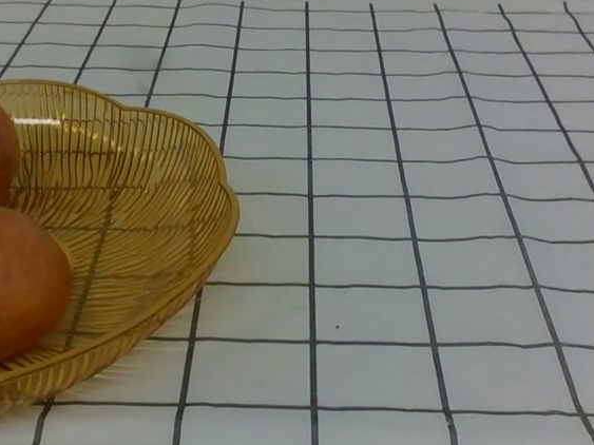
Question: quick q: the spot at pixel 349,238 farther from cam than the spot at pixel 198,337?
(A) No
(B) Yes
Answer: B

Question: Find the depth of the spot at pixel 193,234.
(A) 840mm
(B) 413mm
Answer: B

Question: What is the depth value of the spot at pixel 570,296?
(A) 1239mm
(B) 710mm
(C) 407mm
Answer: C

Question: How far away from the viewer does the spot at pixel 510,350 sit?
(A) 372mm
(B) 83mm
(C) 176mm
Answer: A

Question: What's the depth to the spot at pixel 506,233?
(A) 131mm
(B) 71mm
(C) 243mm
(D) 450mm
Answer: D

